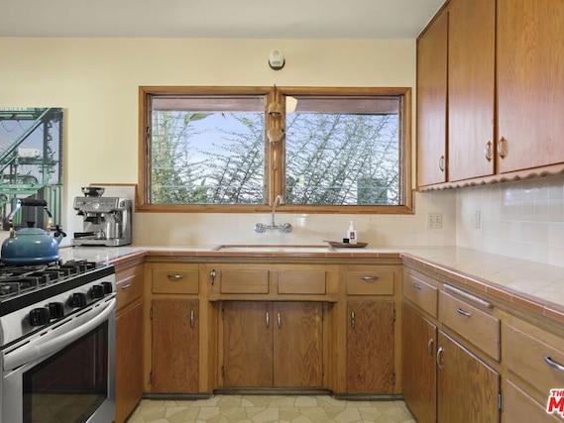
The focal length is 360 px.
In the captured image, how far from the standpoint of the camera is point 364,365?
215 cm

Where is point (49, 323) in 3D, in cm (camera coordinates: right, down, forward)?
(-73, 35, 113)

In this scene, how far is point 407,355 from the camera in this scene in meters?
2.04

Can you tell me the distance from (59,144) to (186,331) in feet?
5.55

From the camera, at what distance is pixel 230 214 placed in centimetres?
267

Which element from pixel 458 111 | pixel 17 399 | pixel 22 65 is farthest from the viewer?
pixel 22 65

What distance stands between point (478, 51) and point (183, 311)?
2110 mm

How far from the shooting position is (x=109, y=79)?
8.74ft

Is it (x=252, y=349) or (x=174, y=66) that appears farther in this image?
(x=174, y=66)

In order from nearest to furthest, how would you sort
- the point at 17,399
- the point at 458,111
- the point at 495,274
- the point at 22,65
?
1. the point at 17,399
2. the point at 495,274
3. the point at 458,111
4. the point at 22,65

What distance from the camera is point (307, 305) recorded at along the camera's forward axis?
2.23 meters

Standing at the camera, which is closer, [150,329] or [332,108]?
[150,329]

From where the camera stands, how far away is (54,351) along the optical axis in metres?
1.16

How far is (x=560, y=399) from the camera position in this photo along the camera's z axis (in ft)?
2.91

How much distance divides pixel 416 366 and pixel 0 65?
3.45 metres

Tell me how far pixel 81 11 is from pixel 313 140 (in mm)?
1771

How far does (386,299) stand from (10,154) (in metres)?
2.82

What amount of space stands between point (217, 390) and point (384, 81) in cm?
242

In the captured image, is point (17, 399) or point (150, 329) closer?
point (17, 399)

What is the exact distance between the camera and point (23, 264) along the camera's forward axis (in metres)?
1.45

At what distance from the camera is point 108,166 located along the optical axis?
2.67 meters

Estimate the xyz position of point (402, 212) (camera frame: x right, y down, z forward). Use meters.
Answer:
(0.89, 0.01, 2.68)

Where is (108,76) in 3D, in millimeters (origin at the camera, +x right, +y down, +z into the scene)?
(-1292, -1003, 2664)
